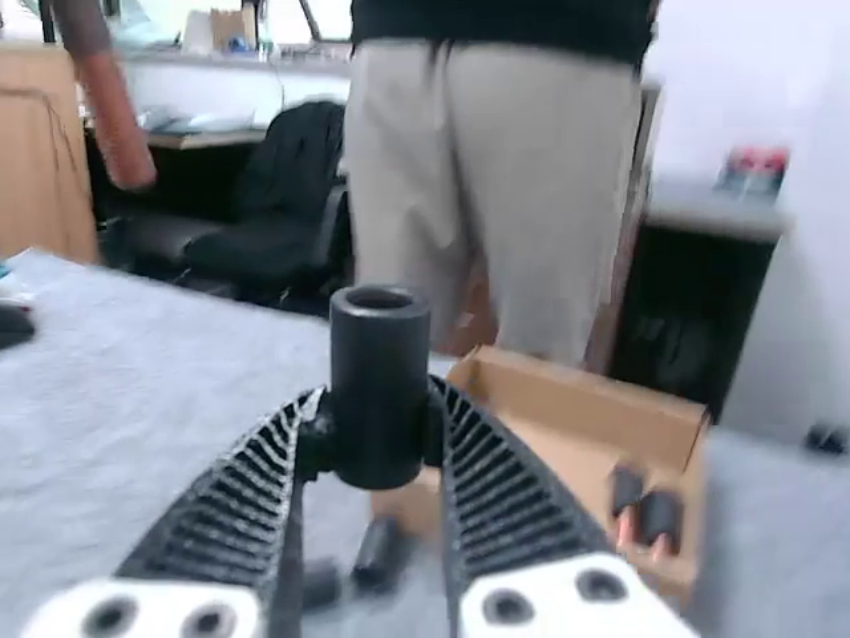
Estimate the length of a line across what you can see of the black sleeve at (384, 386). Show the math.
True size: about 1.9 cm
Edges: (328, 385), (426, 387)
Size in the image = sqrt((426 - 328)^2 + (387 - 385)^2) = 98 px
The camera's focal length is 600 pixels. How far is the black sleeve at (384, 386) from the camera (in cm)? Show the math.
Distance = focal length * true size / size in the image = 600 * 1.9 / 98 = 11.6 cm
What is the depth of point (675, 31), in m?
1.324
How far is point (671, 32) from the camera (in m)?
1.327
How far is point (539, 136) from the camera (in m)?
0.555
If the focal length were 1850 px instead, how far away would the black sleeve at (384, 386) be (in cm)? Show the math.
Distance = focal length * true size / size in the image = 1850 * 1.9 / 98 = 35.9 cm
